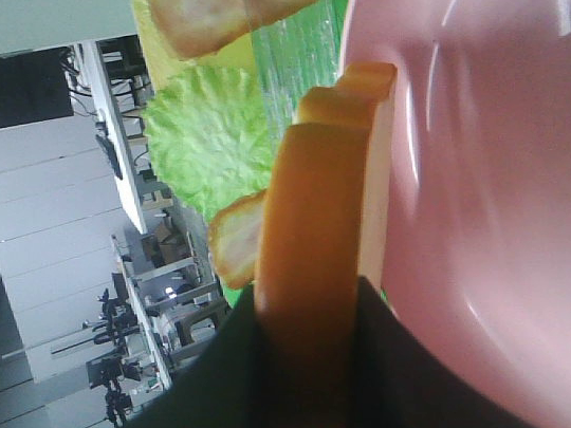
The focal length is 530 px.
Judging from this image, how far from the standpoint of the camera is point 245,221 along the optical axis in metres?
0.25

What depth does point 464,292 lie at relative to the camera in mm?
227

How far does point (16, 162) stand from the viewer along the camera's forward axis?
3637mm

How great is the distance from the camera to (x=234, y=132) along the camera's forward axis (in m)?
0.35

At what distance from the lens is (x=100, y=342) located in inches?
163.70

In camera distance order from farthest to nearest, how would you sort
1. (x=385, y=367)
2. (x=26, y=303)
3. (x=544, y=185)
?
(x=26, y=303) → (x=544, y=185) → (x=385, y=367)

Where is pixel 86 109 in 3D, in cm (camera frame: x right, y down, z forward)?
(-82.2, -43.4, 218.9)

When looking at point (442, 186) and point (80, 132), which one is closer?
point (442, 186)

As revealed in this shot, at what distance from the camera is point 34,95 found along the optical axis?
1809 mm

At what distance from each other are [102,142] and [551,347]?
179.7 centimetres

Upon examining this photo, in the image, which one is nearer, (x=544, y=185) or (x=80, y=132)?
(x=544, y=185)

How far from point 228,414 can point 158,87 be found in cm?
31.3

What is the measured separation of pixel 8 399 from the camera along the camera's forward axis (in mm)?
3892

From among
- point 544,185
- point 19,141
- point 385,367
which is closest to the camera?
point 385,367

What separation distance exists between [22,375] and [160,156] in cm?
418.2

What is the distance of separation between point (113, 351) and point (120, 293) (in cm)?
42.6

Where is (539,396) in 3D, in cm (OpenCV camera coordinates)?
(9.5, 6.8, 20.3)

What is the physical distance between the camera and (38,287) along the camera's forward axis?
3.92m

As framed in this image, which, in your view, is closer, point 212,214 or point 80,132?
point 212,214

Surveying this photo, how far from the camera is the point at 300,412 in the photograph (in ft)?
0.30

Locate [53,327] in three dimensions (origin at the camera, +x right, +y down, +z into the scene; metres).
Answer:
(-1.708, 0.828, 4.019)

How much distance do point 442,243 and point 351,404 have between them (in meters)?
0.15
